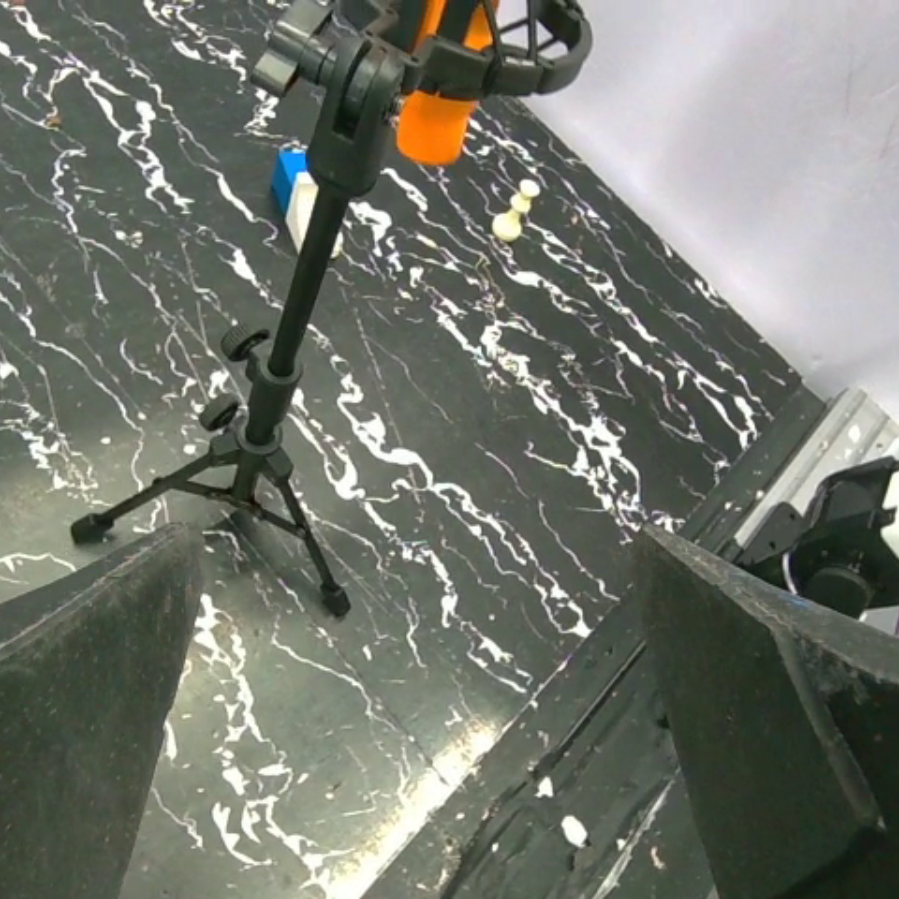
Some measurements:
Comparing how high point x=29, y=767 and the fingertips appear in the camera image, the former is lower.
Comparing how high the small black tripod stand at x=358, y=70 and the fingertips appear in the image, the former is higher.
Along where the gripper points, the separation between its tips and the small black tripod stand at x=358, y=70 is 14cm.
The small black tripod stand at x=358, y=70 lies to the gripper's left.
